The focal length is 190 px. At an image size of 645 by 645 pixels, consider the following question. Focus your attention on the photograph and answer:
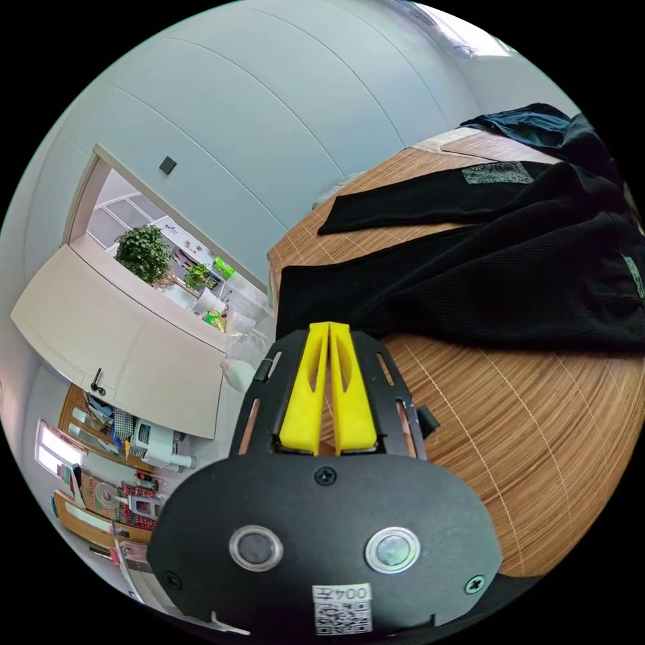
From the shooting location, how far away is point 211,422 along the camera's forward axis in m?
2.17

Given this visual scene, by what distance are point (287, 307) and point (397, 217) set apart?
0.53 m

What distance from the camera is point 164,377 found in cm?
180.8

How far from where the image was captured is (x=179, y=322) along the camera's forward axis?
2328 millimetres

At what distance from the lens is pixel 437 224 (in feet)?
1.58

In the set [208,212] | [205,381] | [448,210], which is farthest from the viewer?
[205,381]

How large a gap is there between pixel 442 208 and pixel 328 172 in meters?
1.61

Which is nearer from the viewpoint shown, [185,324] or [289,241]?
[289,241]

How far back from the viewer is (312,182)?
1.57 metres

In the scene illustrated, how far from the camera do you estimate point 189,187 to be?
1180 mm

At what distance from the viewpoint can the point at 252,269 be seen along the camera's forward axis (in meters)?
2.11

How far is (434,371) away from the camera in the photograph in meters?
0.32

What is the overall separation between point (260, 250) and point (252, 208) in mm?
493

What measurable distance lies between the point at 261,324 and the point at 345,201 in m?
2.42

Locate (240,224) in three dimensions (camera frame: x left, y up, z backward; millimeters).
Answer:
(904, 1083, -1687)

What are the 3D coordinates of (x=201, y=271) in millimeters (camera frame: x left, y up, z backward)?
(2900, 1335, -3727)

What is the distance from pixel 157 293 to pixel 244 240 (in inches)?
69.33

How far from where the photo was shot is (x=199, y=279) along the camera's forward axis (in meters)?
3.64

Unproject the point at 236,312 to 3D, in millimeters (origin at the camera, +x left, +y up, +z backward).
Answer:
(1865, 344, -3668)

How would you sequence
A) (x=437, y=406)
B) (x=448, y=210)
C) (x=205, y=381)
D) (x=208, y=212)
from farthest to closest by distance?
(x=205, y=381), (x=208, y=212), (x=448, y=210), (x=437, y=406)

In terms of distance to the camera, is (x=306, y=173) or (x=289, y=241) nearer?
(x=289, y=241)

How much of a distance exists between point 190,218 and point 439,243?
212.8 centimetres

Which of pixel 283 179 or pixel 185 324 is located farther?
pixel 185 324
